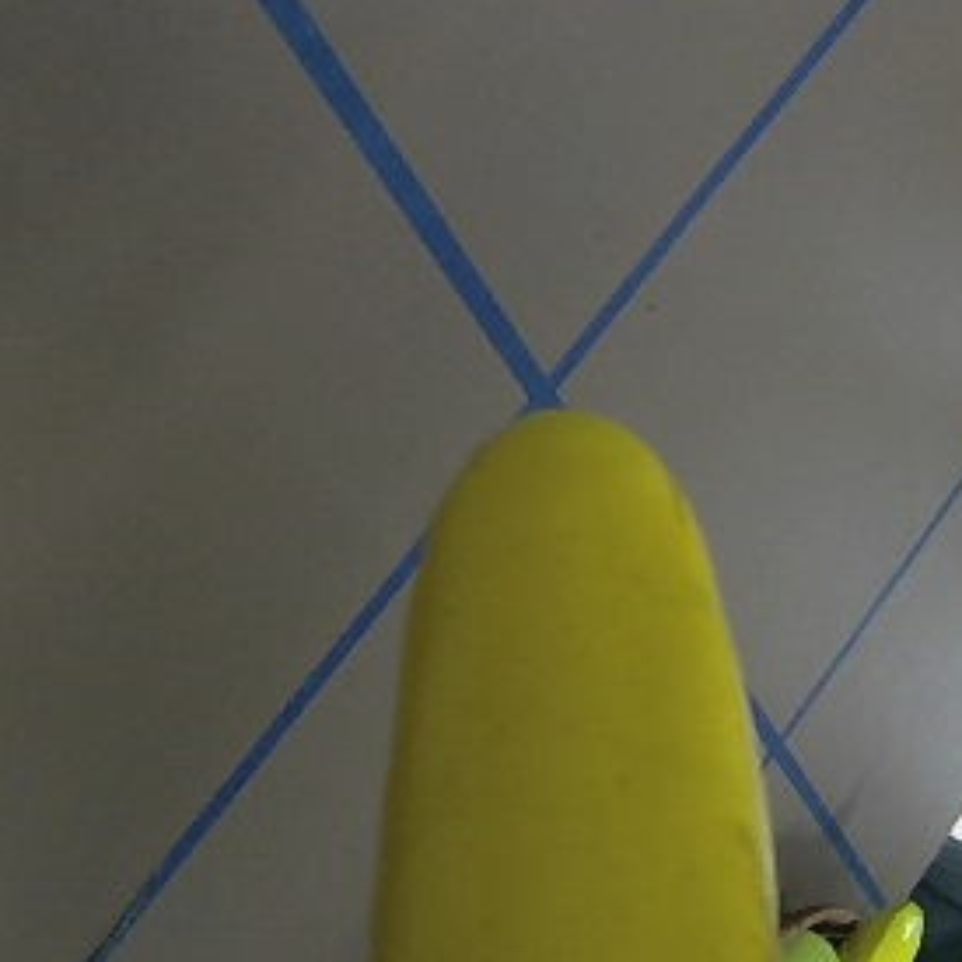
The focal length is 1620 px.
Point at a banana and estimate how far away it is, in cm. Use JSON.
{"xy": [571, 893], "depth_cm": 13.6}
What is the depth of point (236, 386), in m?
0.476
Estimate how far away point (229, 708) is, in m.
0.534
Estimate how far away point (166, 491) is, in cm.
47.2
